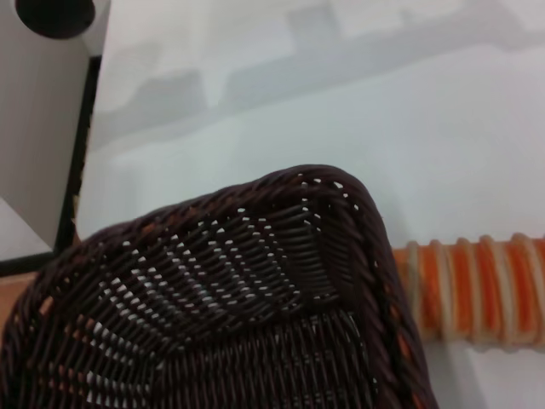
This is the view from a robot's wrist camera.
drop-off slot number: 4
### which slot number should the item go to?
slot 4

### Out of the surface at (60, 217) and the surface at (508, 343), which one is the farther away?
the surface at (60, 217)

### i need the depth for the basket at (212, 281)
approximately 11.8 in

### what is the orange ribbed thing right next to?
the dark brown wicker container

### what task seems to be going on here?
it looks like something is being put into or taken out of a woven basket.

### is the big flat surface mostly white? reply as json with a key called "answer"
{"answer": "yes"}

